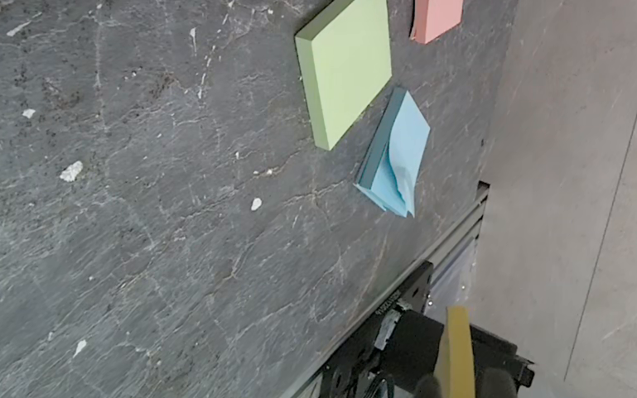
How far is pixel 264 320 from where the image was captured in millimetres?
371

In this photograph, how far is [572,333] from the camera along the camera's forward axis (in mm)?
791

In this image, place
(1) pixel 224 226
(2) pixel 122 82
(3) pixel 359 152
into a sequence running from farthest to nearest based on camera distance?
(3) pixel 359 152 → (1) pixel 224 226 → (2) pixel 122 82

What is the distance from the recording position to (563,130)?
2.337 ft

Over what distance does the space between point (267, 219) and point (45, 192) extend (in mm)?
132

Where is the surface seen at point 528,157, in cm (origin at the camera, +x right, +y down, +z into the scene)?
(30.0, -5.3, 75.4)

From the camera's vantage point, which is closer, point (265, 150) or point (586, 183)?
point (265, 150)

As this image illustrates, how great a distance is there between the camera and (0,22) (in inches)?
7.20

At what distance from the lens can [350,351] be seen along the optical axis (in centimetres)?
49.3

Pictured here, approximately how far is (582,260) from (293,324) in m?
0.514

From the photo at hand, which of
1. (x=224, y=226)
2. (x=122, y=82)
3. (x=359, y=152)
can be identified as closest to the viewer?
(x=122, y=82)

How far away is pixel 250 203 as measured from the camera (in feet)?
1.034

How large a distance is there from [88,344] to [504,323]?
0.711 meters

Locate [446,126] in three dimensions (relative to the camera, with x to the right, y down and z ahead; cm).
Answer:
(13.0, -6.8, 54.7)

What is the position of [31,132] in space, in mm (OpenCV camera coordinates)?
(-86, -22, 205)

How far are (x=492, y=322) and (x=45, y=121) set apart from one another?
776 mm

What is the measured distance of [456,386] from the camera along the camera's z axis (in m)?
0.091

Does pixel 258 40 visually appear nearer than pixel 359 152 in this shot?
Yes

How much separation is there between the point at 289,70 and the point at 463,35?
0.266m

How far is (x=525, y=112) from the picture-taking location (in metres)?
0.738

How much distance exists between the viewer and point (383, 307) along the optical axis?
538 millimetres

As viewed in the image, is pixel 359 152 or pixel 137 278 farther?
pixel 359 152

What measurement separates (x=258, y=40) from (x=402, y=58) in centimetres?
16.3
